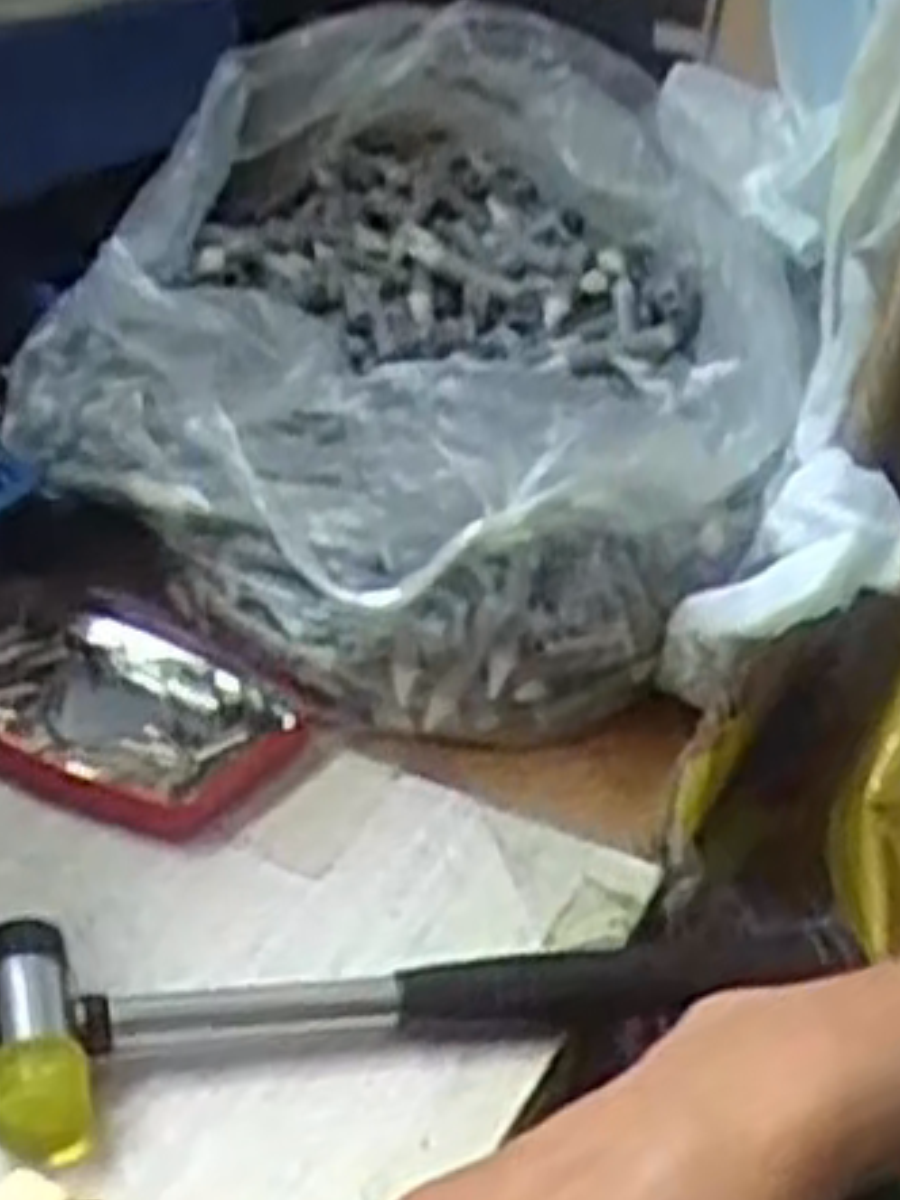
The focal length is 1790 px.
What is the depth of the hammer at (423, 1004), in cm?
46.5
